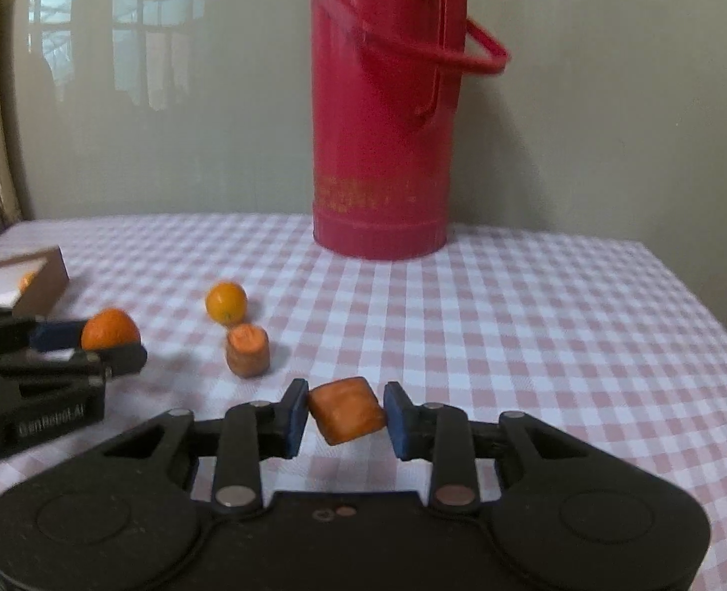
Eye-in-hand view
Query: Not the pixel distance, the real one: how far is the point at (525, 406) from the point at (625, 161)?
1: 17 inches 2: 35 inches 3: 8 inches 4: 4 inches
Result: 1: 17 inches
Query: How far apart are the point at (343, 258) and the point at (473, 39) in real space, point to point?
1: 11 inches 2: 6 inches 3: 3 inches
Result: 1: 11 inches
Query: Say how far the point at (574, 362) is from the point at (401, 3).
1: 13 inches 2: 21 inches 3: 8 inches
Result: 1: 13 inches
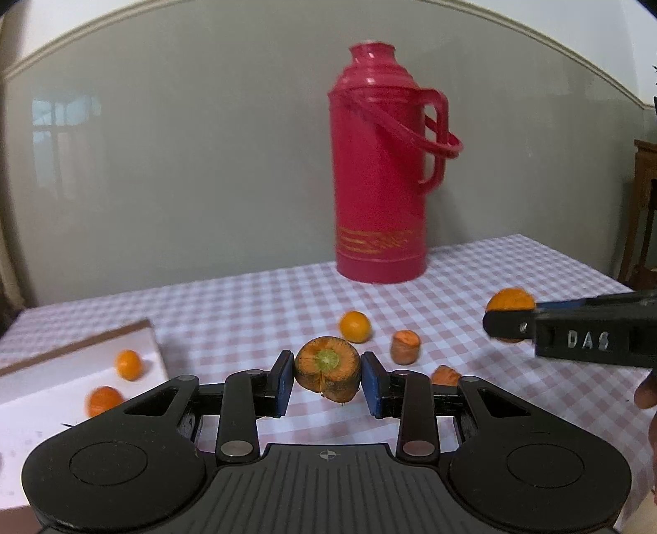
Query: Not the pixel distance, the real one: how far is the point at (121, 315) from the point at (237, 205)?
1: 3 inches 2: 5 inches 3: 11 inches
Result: 3: 11 inches
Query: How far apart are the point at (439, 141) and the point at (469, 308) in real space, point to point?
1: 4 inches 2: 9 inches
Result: 2: 9 inches
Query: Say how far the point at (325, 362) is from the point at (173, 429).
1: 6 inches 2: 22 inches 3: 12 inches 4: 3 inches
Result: 4: 3 inches
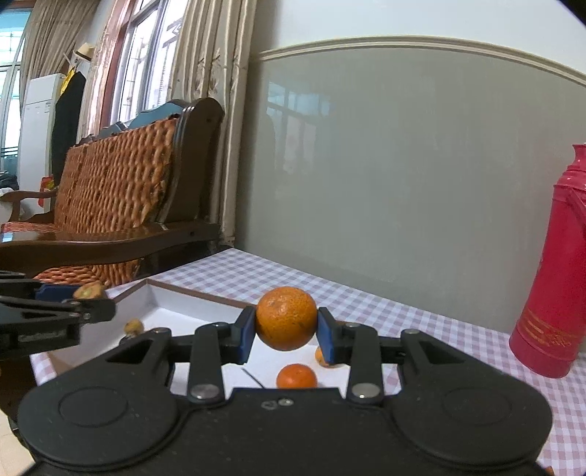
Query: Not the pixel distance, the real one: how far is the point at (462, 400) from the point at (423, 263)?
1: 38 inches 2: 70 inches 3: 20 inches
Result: 3: 20 inches
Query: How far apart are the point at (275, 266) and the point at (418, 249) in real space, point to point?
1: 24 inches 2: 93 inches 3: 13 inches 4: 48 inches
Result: 3: 13 inches
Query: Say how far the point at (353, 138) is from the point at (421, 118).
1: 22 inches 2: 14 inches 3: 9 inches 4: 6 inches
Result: 4: 6 inches
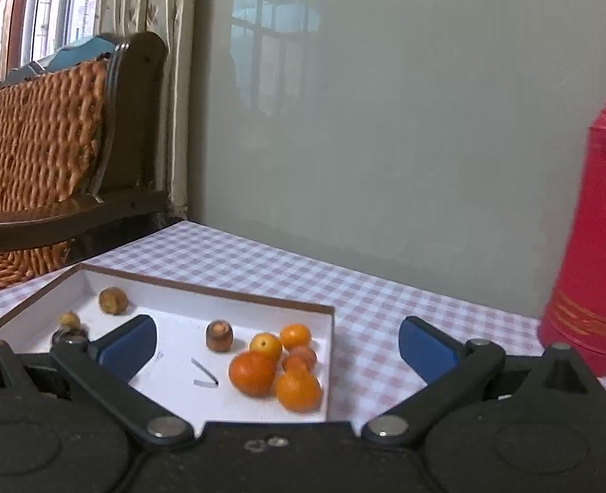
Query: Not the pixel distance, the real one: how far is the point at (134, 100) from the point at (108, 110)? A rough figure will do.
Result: 2 inches
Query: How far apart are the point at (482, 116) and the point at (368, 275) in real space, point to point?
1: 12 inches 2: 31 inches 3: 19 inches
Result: 1: 12 inches
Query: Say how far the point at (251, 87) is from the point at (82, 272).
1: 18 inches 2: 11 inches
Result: 1: 18 inches
